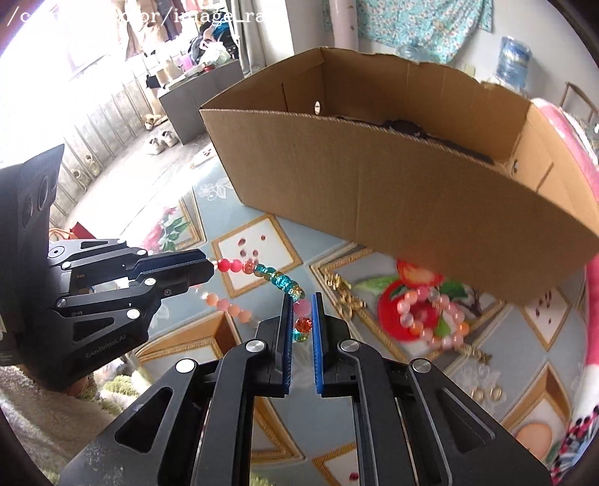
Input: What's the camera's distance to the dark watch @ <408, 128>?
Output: 10.0 inches.
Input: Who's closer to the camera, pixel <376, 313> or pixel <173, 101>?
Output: Pixel <376, 313>.
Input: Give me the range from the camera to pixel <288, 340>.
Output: 3.3 inches.
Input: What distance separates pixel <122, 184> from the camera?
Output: 47.4 inches.
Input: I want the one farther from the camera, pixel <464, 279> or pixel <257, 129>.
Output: Pixel <464, 279>.
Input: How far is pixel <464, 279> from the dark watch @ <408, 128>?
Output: 8.3 inches.
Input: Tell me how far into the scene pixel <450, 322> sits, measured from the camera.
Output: 5.7 inches.
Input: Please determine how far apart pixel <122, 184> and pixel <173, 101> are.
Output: 27.4 inches.
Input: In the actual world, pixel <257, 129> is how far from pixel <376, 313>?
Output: 6.0 inches.
